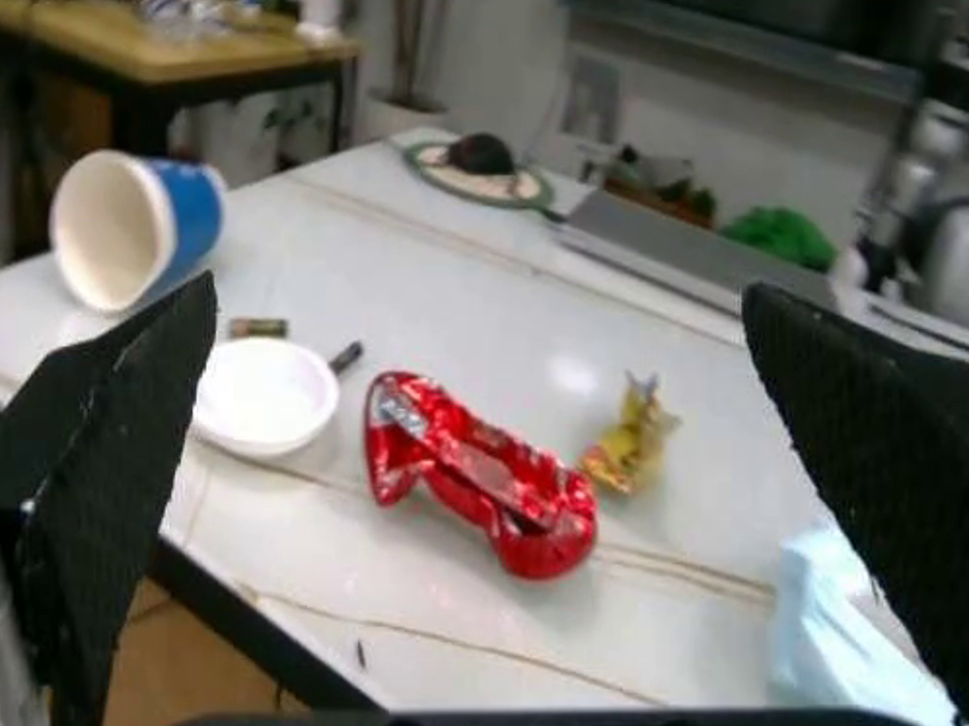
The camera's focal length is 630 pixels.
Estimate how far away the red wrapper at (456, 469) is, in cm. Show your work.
Actual span ≈ 12.3 cm
Opposite edges: (364, 420), (594, 543)
Span in pixels = √((594 - 364)² + (543 - 420)²) = 261 px
Distance from the camera = focal length · actual span / span in pixels = 630 · 12.3 / 261 = 29.7 cm
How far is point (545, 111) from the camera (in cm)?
258.2
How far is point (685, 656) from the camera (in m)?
0.312
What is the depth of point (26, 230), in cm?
204.7
